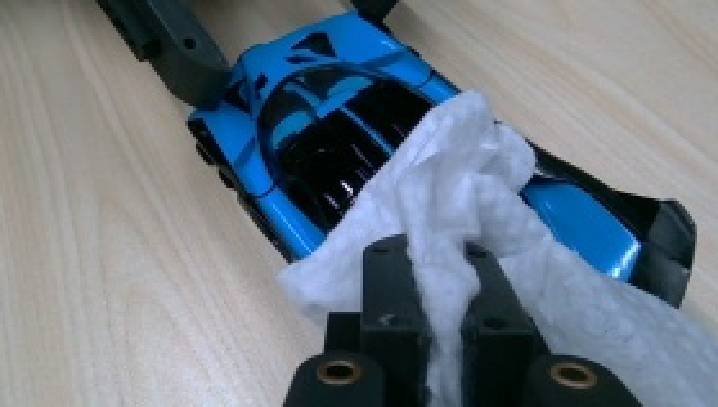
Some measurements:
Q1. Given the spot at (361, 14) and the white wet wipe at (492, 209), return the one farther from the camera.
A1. the spot at (361, 14)

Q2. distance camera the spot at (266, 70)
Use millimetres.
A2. 178 millimetres

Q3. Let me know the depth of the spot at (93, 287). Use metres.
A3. 0.165 metres

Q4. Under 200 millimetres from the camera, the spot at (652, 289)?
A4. yes

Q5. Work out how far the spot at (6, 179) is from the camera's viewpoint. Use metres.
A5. 0.199 metres

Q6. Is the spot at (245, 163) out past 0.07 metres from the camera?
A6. yes

